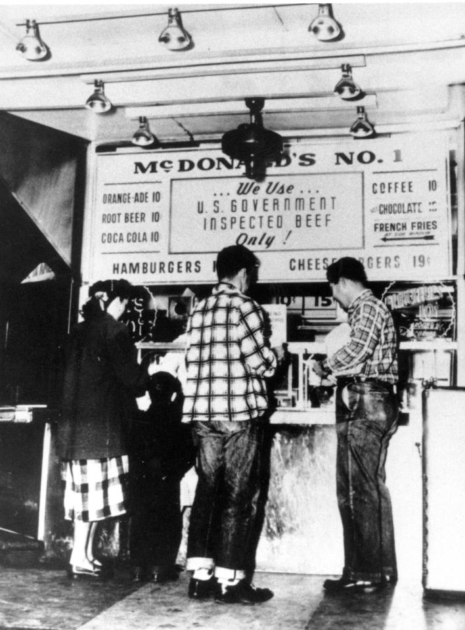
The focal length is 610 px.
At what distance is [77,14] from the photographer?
3354 millimetres

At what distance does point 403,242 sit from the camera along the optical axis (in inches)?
159

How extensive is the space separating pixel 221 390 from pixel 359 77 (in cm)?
210

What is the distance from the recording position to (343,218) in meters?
4.15

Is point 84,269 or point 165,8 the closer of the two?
point 165,8

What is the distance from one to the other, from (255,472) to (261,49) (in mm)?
2349

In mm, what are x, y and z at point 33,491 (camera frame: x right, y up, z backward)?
(-1324, -1177, -4094)

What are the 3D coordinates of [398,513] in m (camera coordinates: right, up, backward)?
(0.99, -1.18, -3.66)

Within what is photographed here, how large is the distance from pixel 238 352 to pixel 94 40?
2077mm

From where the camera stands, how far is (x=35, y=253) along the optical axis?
433cm

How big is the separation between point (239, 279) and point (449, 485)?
1.51 metres

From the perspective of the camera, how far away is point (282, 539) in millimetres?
3754

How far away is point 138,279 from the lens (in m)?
4.36

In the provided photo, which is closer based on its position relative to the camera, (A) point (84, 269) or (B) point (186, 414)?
(B) point (186, 414)

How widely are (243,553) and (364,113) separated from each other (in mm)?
2828

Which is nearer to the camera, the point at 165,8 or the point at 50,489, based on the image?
the point at 165,8

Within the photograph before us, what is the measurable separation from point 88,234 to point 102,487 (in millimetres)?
1945

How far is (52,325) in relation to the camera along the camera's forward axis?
4.37 m

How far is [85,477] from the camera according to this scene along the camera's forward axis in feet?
11.1

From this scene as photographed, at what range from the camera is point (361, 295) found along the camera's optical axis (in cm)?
341

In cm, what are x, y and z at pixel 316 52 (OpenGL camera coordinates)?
(48, 151, -352)
